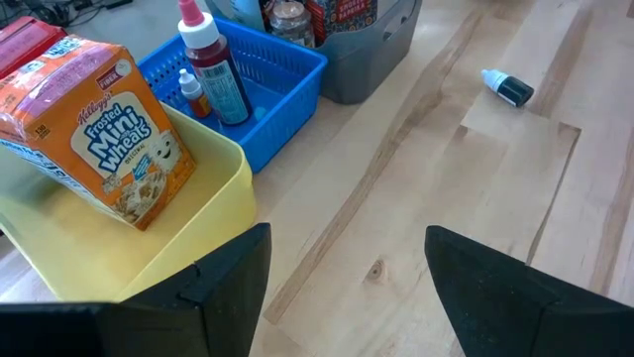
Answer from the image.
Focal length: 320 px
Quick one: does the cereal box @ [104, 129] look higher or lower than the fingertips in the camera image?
higher
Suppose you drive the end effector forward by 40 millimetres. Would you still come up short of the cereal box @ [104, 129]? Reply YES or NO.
YES
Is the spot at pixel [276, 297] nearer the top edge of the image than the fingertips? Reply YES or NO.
NO
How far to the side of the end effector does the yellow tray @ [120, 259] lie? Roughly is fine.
left 164 millimetres
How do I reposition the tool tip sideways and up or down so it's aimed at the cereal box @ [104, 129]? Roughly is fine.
left 142 millimetres, then up 19 millimetres
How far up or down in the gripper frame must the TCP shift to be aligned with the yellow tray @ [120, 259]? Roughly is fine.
down 85 millimetres
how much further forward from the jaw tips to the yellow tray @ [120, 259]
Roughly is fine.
112 millimetres
